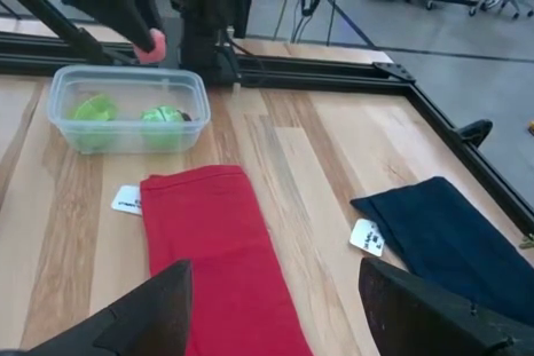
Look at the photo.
Input: Reading the camera's view from left to right, is the gripper reached after the round green toy near column 96, row 109? Return JSON.
Output: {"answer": "yes"}
Input: Splitting the photo into two halves along a vertical line through the gripper, is the round green toy near column 96, row 109 found in the left or right part? Return JSON.
Output: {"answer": "left"}
